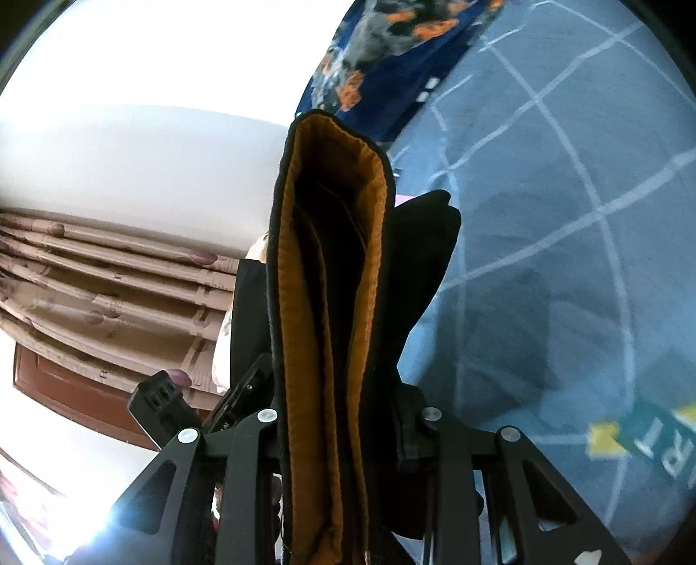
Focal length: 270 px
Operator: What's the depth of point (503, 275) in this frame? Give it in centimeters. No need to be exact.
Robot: 17
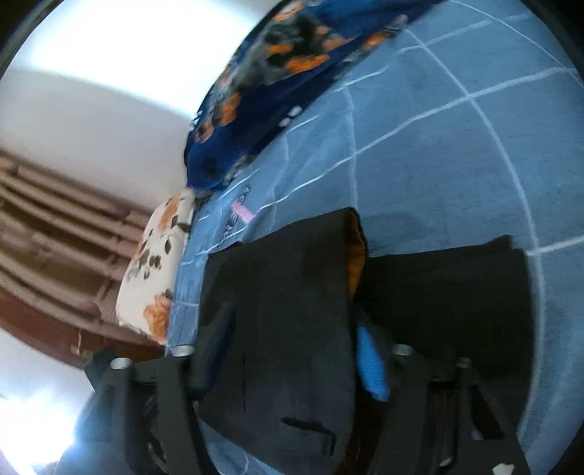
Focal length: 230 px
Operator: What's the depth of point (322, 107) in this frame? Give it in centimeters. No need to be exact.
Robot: 26
